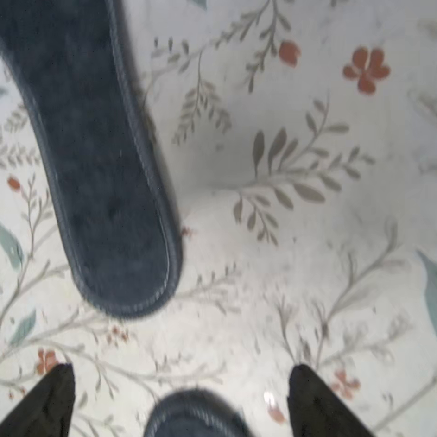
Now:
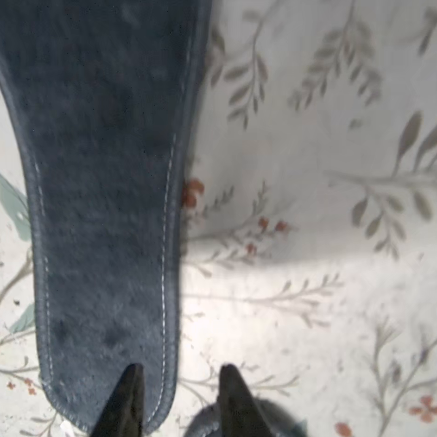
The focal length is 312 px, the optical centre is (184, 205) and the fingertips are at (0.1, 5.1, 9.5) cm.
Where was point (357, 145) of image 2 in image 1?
[224, 162]
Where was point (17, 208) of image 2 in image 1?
[10, 245]
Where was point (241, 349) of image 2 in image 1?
[176, 341]
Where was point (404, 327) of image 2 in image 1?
[300, 304]
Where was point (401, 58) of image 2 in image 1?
[238, 98]
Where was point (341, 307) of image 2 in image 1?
[245, 293]
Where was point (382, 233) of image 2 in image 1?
[259, 225]
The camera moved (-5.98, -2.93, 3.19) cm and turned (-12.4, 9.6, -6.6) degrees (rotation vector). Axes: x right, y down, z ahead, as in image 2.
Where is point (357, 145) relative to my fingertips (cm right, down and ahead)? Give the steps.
In image 1: (224, 162)
Lens distortion: small
Without the rotation = (224, 162) rotated by (12.4, -9.6, 6.6) degrees = (181, 93)
Shift in x = 181 - 357 = -176 px
Pixels from centre = 181 - 184 = -3 px
Depth = (focal length * move right - pixels from centre * move ahead) / shift = (312 * (-5.98) - (-3) * 3.19) / (-176) = (-1865.76 - (-9.57)) / (-176) = -1856.19 / (-176) = 10.5 cm
Right of the camera = (x - centre x) * depth / focal length = (357 - 184) * 10.5 / 312 = 5.8 cm
Down from the camera = (y - centre y) * depth / focal length = (145 - 205) * 10.5 / 312 = -2.0 cm
From the fingertips = (right, down, depth) - fingertips = (5.8, -2.0, 10.5) - (0.1, 5.1, 9.5) = (5.7, -7.1, 1.0) cm
Would closing now pinch that exact spot? no
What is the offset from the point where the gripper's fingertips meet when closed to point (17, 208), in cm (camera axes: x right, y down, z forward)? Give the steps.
In image 1: (10, 245)
Lens distortion: small
Without the rotation = (10, 245) rotated by (12.4, -9.6, 6.6) degrees = (-67, 152)
Shift in x = -67 - 17 = -84 px
Pixels from centre = -67 - 184 = -251 px
Depth = (focal length * move right - pixels from centre * move ahead) / shift = (312 * (-5.98) - (-251) * 3.19) / (-84) = (-1865.76 - (-800.69)) / (-84) = -1065.07 / (-84) = 12.7 cm
Right of the camera = (x - centre x) * depth / focal length = (17 - 184) * 12.7 / 312 = -6.8 cm
Down from the camera = (y - centre y) * depth / focal length = (208 - 205) * 12.7 / 312 = 0.1 cm
From the fingertips = (right, down, depth) - fingertips = (-6.8, 0.1, 12.7) - (0.1, 5.1, 9.5) = (-6.9, -5.0, 3.2) cm
Would closing now pinch that exact spot? no
